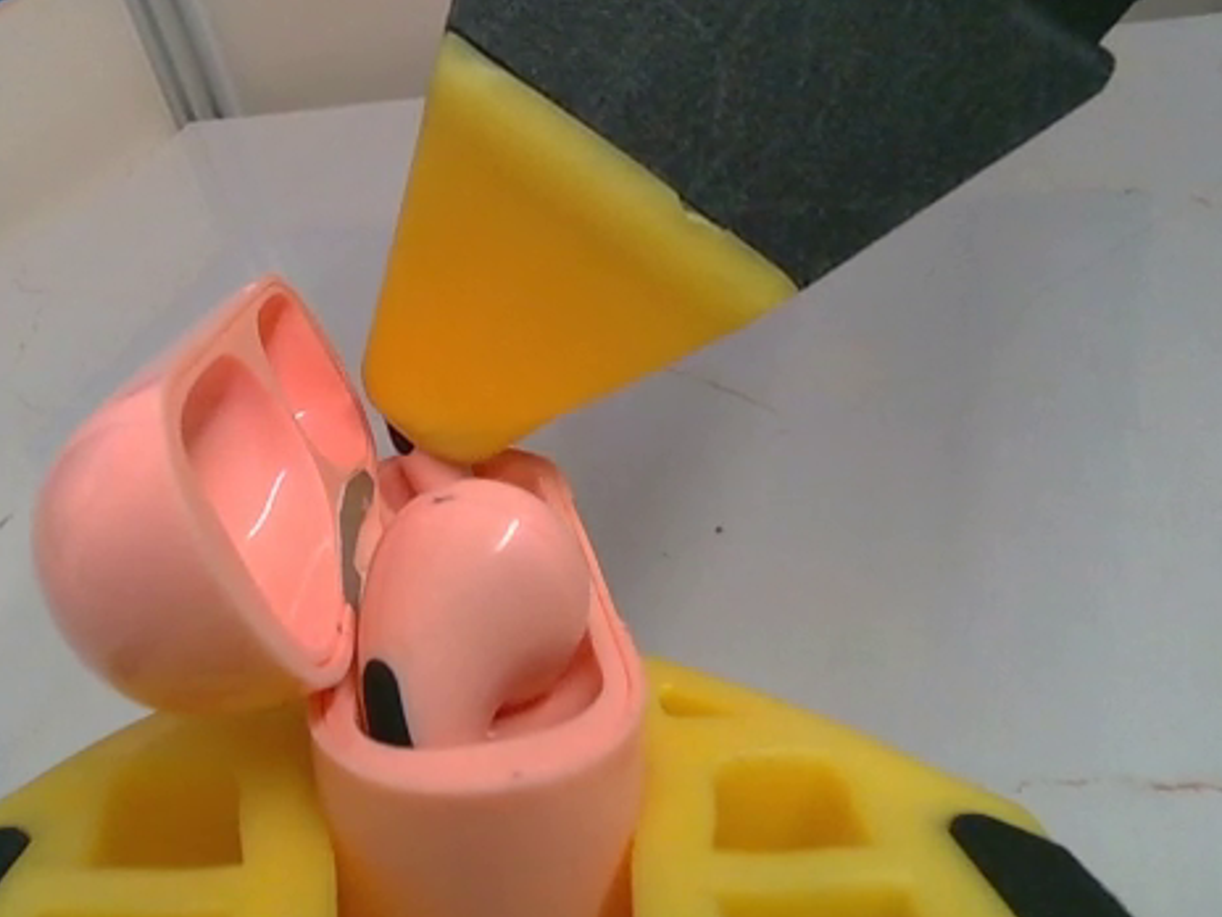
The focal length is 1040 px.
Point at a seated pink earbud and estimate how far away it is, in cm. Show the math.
Location: (475, 599)
Opposite edges: (363, 602), (585, 630)
Size in the image = √((585 - 363)² + (630 - 602)²) = 224 px
Actual size ≈ 1.4 cm
Depth = focal length × actual size / size in the image = 1040 × 1.4 / 224 = 6.5 cm
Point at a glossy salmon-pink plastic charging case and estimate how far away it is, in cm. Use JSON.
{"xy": [212, 520], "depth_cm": 5.6}
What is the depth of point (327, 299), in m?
0.466
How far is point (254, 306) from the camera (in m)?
0.088
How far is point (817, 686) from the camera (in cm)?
23.4
